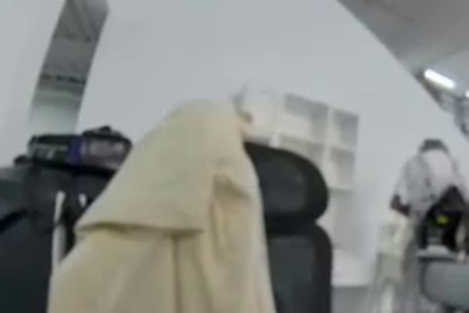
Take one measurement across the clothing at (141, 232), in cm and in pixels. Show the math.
Physical size ~ 22.9 cm
Opposite edges: (73, 243), (263, 214)
Size in pixels = sqrt((263 - 73)**2 + (243 - 214)**2) = 192 px
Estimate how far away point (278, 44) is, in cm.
241.6
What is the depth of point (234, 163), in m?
0.376
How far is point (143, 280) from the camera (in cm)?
29.0
